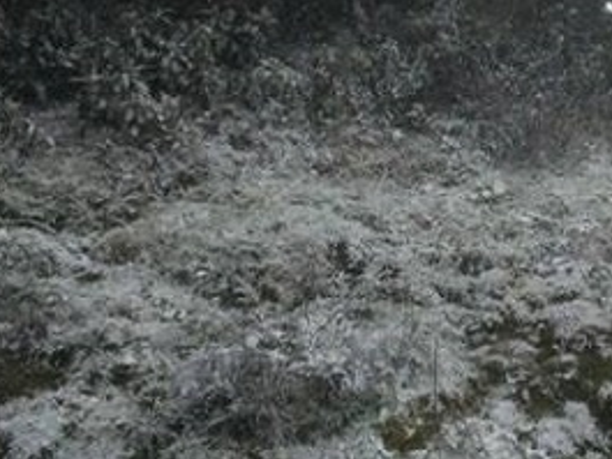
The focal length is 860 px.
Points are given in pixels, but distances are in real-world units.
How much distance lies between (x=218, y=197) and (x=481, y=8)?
6105mm

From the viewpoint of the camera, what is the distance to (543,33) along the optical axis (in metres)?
11.9

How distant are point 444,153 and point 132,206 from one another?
11.5 ft

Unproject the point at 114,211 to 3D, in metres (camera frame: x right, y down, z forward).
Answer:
(-1.57, -0.18, 7.65)

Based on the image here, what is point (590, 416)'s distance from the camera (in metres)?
5.52

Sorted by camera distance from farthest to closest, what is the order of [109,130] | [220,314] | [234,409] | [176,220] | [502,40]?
[502,40], [109,130], [176,220], [220,314], [234,409]

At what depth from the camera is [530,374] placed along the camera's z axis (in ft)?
19.2

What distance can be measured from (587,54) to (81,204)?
7.54 meters

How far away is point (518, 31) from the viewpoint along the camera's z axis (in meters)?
11.9

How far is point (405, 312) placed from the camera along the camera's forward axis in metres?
6.36

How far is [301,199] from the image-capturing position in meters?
7.92

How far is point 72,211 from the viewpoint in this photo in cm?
761

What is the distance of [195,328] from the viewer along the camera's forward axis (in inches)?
235

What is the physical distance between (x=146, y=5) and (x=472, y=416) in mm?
6708

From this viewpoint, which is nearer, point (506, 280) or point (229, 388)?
point (229, 388)

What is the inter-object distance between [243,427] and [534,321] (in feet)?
8.05

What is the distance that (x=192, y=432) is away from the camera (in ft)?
16.9

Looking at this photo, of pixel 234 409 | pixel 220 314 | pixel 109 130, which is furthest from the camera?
pixel 109 130

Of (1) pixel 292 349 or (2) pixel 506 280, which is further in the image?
(2) pixel 506 280

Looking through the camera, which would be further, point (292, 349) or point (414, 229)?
point (414, 229)

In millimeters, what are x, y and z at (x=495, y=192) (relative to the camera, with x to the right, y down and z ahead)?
(1938, -376, 8587)

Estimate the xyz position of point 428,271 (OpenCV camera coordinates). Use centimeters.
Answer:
(100, 33, 693)

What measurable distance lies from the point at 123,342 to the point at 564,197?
4.67 m
